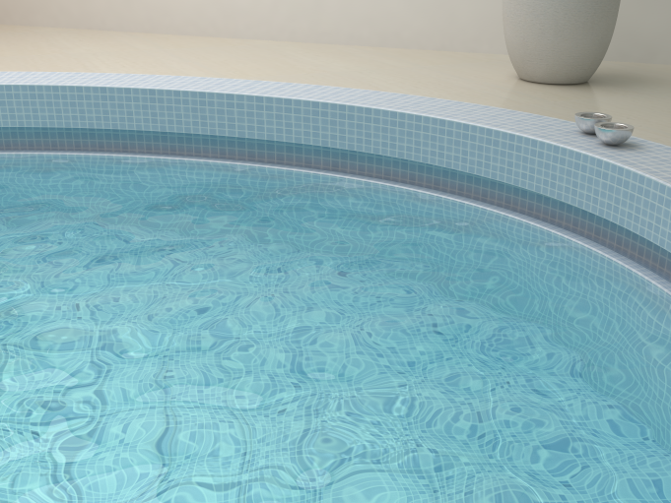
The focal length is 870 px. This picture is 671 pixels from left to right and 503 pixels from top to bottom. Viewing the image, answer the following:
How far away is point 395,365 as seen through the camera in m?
2.26

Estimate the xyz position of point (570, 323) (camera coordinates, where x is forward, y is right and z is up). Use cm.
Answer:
(250, 68, -21)

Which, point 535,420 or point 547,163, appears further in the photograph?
point 547,163

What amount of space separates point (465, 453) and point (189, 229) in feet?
5.58

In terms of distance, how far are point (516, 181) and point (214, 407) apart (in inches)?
68.4

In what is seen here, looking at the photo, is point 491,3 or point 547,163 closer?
point 547,163

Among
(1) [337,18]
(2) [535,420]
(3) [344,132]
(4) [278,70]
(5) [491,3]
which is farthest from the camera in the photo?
(1) [337,18]

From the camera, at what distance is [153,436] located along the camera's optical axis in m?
1.96

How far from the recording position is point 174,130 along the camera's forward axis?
4.18 metres

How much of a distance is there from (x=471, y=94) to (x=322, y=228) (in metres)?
1.59

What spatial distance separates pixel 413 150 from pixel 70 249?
4.76 ft

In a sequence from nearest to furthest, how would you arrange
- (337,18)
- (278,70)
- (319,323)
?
1. (319,323)
2. (278,70)
3. (337,18)

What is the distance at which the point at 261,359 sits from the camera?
2.30 meters

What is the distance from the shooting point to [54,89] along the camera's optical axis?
420cm

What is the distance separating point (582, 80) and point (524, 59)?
352 mm

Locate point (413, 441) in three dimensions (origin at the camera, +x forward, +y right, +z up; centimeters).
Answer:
(193, 17, -42)

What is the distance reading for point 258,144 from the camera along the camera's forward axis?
165 inches

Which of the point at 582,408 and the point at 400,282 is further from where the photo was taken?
the point at 400,282

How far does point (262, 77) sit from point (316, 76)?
0.30 m

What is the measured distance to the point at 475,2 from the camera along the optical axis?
19.2 ft

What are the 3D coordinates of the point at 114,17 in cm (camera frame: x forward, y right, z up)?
(680, -167, 178)

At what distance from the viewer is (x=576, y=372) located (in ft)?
7.28

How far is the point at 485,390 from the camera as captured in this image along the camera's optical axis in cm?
214
